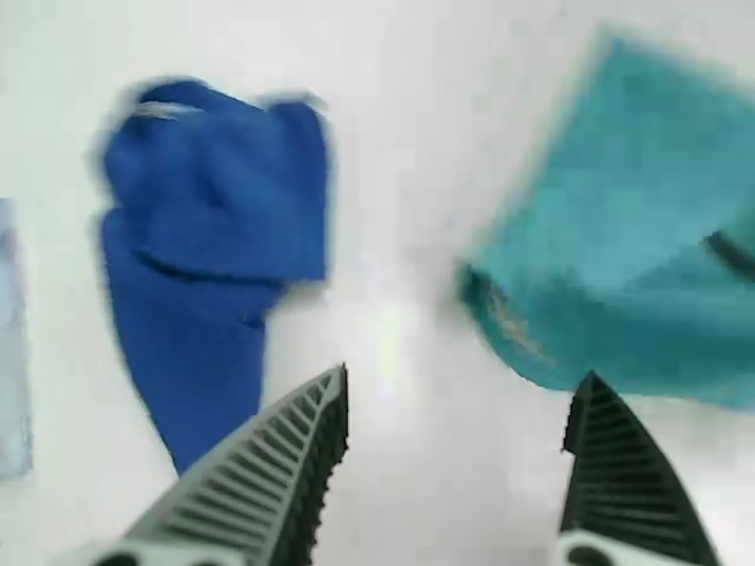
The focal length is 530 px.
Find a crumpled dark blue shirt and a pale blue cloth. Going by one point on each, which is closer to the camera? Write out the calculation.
Crumpled dark blue shirt: pixel (212, 236), depth ≈ 29.7 cm
Pale blue cloth: pixel (11, 343), depth ≈ 39.1 cm
Depths: 29.7 < 39.1
Closer: crumpled dark blue shirt
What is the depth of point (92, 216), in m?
0.381
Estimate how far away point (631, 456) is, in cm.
9.4
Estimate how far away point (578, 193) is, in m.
0.267
